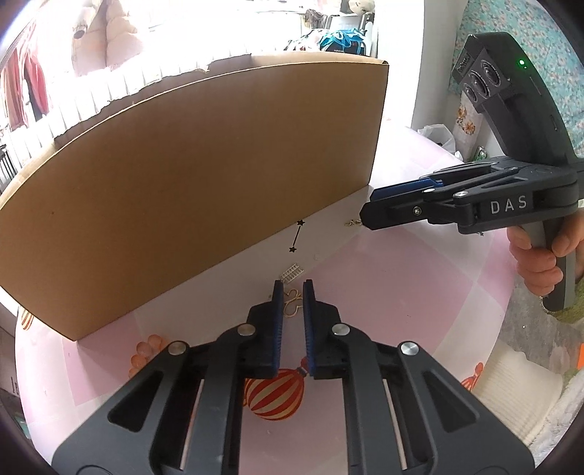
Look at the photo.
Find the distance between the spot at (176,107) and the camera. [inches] It's about 2.7 inches away.
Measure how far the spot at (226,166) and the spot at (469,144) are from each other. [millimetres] Somewhere around 1493 millimetres.
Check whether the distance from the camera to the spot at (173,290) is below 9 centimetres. Nope.
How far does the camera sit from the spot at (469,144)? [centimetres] 97.1 centimetres, roughly.
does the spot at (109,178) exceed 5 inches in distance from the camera Nope.
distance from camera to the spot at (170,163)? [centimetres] About 8.2 centimetres.
